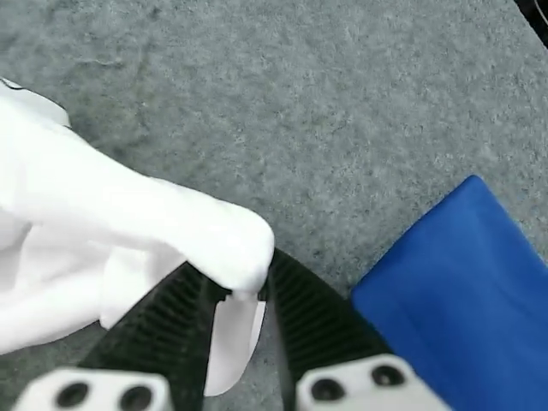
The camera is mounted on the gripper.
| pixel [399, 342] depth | 0.218m |
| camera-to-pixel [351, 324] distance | 0.095m |
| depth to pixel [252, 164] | 0.235m |
